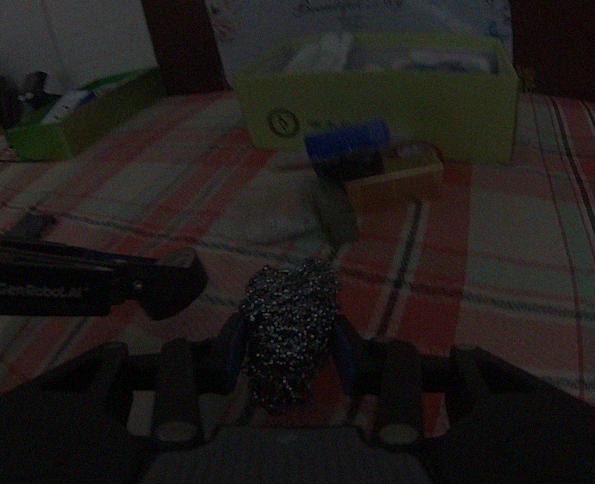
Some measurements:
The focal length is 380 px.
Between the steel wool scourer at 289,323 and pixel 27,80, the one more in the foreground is the steel wool scourer at 289,323.
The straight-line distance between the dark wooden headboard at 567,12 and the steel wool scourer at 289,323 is 54.7 cm.
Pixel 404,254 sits 25.2 cm from the camera.
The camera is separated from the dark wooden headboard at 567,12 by 34.5 cm.
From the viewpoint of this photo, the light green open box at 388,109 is 32.3 cm away.
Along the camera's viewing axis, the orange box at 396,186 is 28.1 cm out.
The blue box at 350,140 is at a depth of 23.4 cm.
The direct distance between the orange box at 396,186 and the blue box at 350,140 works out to 6.7 cm.
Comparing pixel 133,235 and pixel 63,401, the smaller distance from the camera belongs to pixel 63,401.
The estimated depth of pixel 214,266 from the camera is 27.3 cm.
